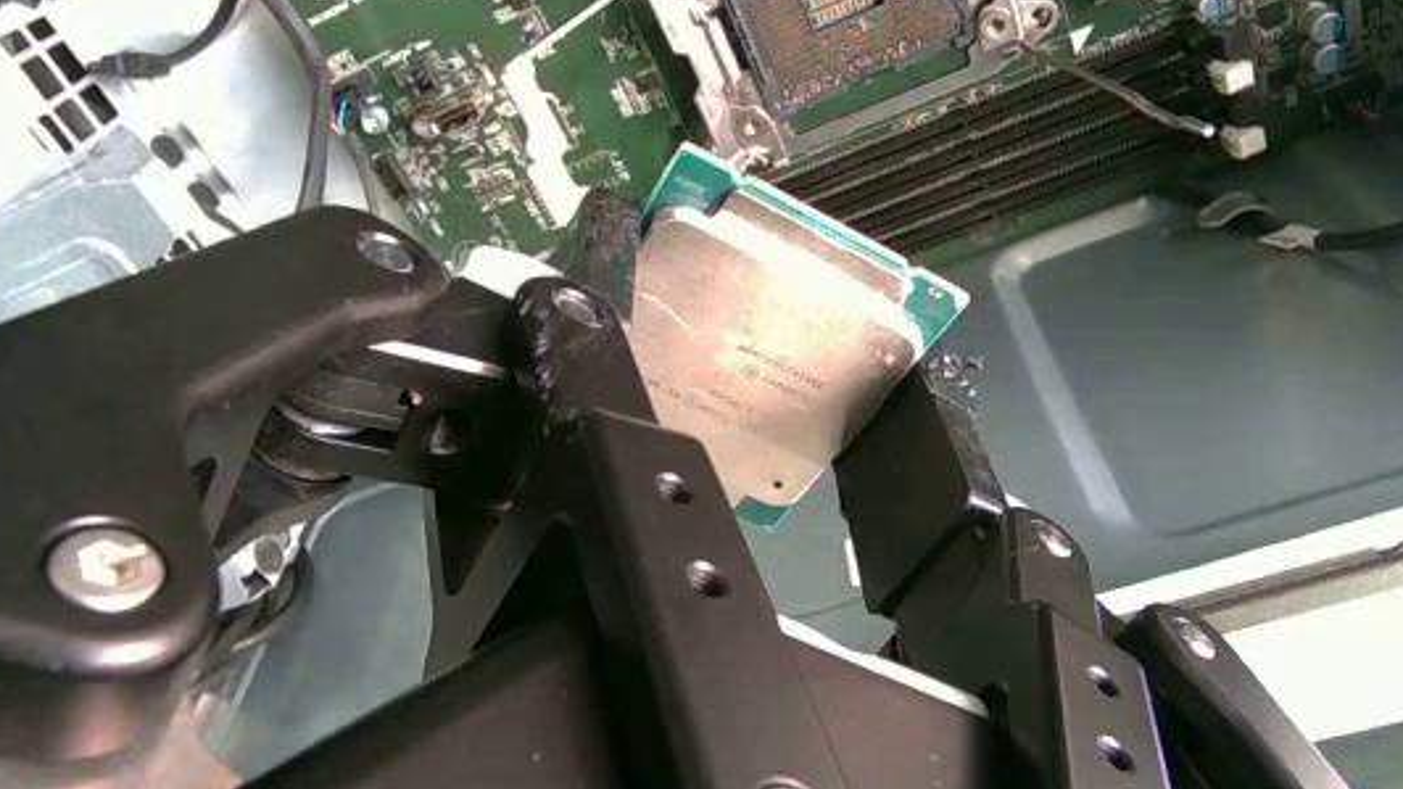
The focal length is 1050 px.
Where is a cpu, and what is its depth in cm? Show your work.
Location: (779, 344)
Opposite edges: (643, 219), (869, 417)
Size in the image = √((869 − 643)² + (417 − 219)²) = 300 px
Real size ≈ 4.2 cm
Depth = focal length × real size / size in the image = 1050 × 4.2 / 300 = 14.7 cm
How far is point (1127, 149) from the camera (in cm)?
30.0
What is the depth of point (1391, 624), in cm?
19.3
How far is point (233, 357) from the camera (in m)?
0.086
